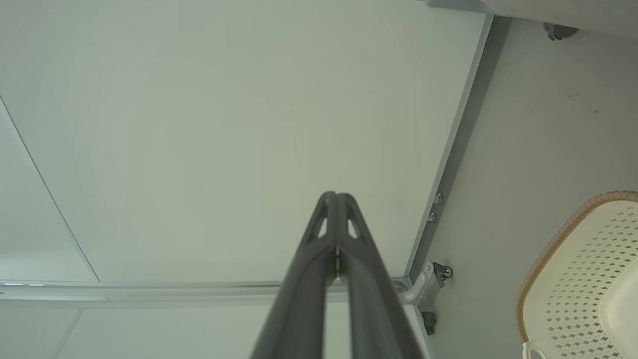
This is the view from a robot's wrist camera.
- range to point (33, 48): 62.9 centimetres
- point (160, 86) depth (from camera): 69.6 centimetres
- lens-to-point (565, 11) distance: 22.7 centimetres
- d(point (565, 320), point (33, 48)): 116.8 centimetres
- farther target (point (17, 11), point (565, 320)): point (17, 11)
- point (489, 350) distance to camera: 72.3 centimetres
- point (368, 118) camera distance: 76.5 centimetres
